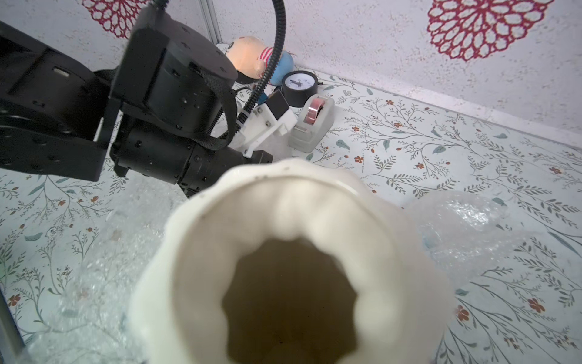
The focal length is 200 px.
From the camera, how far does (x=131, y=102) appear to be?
15.1 centimetres

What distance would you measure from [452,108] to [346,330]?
0.570m

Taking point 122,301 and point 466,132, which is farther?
point 466,132

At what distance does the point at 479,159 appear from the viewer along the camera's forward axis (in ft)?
1.230

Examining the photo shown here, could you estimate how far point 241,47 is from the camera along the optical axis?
0.481m

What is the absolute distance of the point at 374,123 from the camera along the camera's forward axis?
17.50 inches

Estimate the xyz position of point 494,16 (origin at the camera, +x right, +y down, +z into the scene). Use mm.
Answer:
(375, -275, 369)

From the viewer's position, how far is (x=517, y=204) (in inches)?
12.60

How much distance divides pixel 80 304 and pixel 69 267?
0.209 ft

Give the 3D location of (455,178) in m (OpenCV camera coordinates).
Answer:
(0.292, 0.000, 0.354)

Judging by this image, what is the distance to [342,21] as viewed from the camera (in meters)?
0.508

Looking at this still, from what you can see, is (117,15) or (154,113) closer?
(154,113)

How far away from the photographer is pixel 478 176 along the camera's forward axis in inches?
13.91

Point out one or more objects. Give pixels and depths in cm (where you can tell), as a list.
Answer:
- cream-white vase (283, 220)
- beige tape dispenser (312, 123): 40.0 cm

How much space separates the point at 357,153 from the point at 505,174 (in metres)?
0.252

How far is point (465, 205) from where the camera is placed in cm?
32.2

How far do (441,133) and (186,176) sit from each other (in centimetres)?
47.5

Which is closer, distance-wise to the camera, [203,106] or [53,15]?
[203,106]
